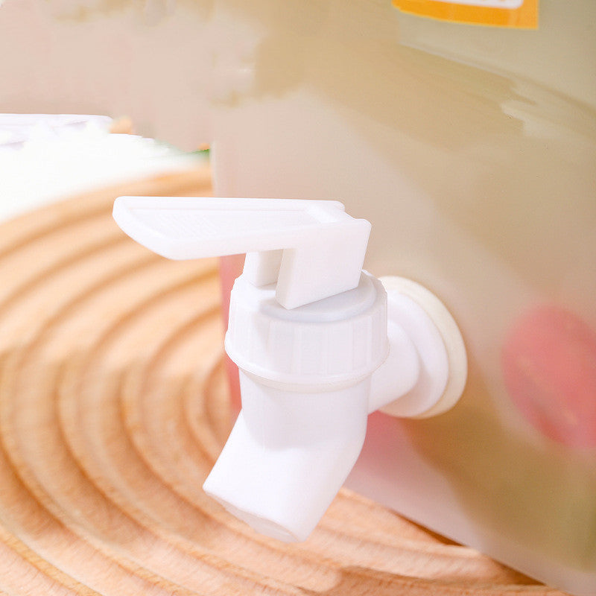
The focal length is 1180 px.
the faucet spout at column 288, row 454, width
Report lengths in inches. 0.9 inches
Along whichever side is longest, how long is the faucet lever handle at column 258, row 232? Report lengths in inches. 1.7 inches
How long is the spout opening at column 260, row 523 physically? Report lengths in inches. 0.8 inches
